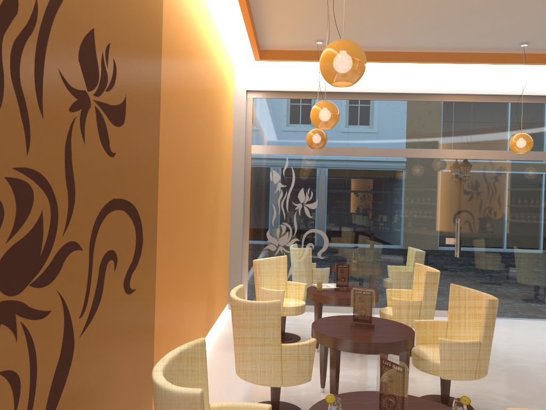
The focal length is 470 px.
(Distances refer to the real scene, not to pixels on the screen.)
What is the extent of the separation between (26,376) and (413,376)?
398cm

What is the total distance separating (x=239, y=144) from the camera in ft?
24.7

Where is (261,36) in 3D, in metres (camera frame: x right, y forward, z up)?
(-0.16, 6.49, 2.31)

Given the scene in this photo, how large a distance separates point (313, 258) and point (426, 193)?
6.79 feet

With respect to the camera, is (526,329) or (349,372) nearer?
(349,372)

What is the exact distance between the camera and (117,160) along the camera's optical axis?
270 centimetres

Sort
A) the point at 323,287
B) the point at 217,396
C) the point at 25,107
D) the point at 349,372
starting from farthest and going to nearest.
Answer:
the point at 323,287
the point at 349,372
the point at 217,396
the point at 25,107

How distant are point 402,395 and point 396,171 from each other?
5659 mm

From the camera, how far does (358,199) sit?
24.7ft

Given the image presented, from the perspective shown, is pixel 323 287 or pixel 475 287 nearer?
pixel 323 287

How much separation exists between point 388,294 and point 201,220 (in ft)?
8.38

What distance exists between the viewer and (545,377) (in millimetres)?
4915

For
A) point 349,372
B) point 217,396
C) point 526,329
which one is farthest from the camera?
point 526,329

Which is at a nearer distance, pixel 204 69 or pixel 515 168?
pixel 204 69

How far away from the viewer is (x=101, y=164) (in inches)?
97.8

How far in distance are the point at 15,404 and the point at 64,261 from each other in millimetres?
602

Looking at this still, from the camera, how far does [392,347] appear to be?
368 cm

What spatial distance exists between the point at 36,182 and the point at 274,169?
5824mm

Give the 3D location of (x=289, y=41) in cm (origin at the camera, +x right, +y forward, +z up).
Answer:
(23, 665, 230)

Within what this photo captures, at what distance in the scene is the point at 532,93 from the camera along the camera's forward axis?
731 centimetres

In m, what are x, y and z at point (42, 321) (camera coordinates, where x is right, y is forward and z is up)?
(-0.94, 1.94, -0.48)

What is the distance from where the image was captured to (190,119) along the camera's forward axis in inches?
178

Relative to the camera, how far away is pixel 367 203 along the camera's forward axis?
296 inches
